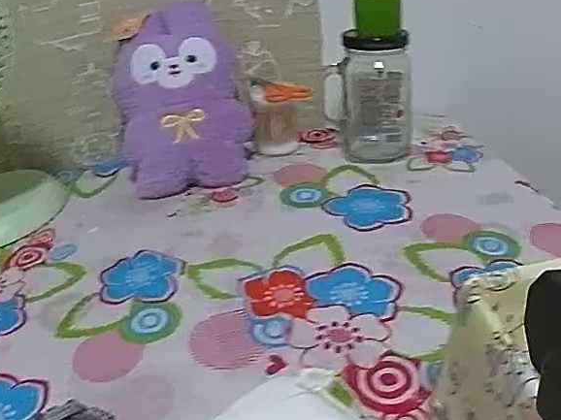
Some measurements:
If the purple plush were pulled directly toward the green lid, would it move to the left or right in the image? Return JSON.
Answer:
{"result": "right"}
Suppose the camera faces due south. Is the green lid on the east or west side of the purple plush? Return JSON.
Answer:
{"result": "west"}
